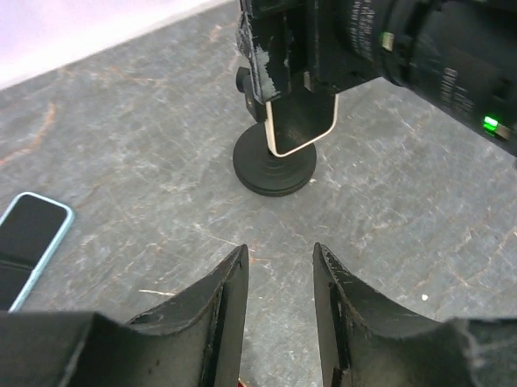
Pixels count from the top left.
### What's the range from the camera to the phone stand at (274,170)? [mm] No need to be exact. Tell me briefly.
The phone stand at (274,170) has a depth from the camera of 442 millimeters.

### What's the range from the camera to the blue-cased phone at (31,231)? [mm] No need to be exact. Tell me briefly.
The blue-cased phone at (31,231) has a depth from the camera of 413 millimeters.

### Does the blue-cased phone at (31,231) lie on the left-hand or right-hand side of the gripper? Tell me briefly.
Compared with the jaws, the blue-cased phone at (31,231) is off to the left.

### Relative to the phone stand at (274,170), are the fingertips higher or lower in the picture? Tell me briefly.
The fingertips are lower in the picture.

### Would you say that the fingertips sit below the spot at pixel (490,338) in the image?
No.

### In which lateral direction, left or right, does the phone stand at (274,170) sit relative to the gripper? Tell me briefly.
Relative to the gripper, the phone stand at (274,170) is on the left.

